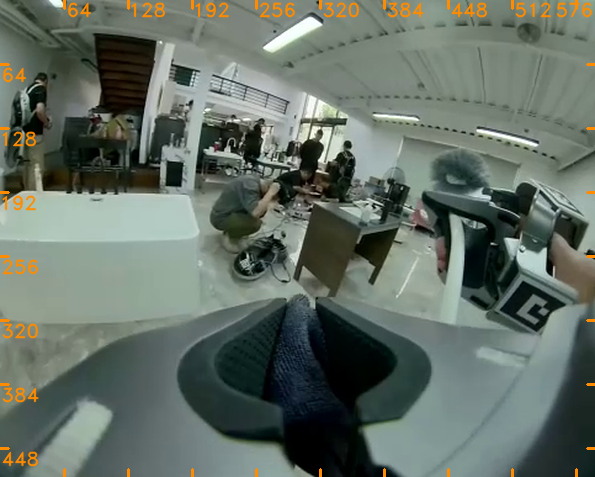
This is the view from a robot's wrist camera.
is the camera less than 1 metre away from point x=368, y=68 no
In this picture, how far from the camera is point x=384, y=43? 1.34 metres
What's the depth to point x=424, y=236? 3.75 metres
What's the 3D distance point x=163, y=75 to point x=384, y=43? 3.99 metres
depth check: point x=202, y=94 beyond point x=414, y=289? yes
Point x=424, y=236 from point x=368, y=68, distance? 3.63 metres
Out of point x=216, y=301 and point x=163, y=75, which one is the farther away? point x=163, y=75
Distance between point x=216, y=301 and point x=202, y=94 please 3.16 metres
